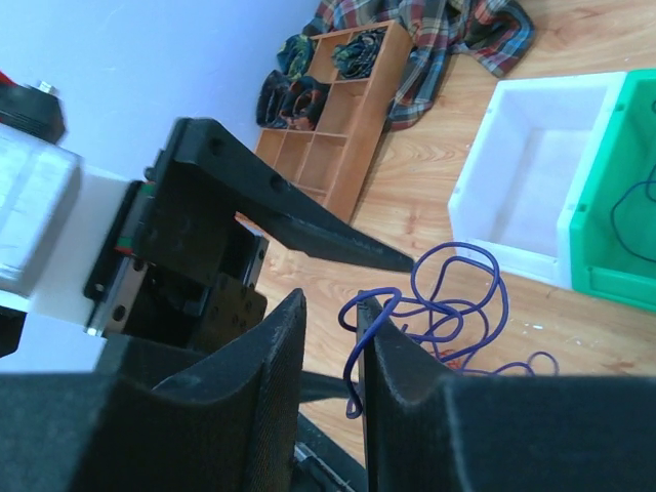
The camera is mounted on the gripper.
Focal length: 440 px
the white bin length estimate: 18.4 cm.
